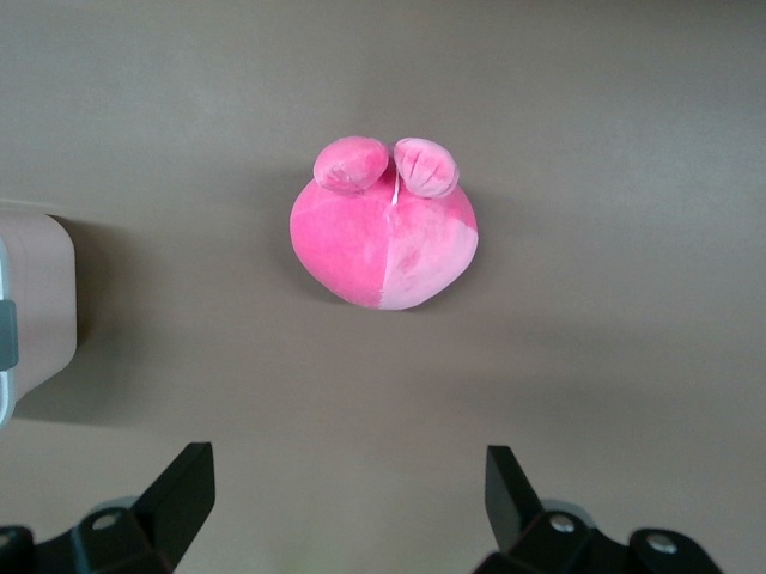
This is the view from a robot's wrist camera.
1. How much is the width of the rounded bright pink plush toy at pixel (384, 232)?
[a] 9.8 cm
[b] 18.0 cm
[c] 5.4 cm
b
2. Compute the depth of the rounded bright pink plush toy at pixel (384, 232) in camera coordinates.
[a] 10.9 cm
[b] 20.6 cm
[c] 5.8 cm
[d] 39.0 cm
d
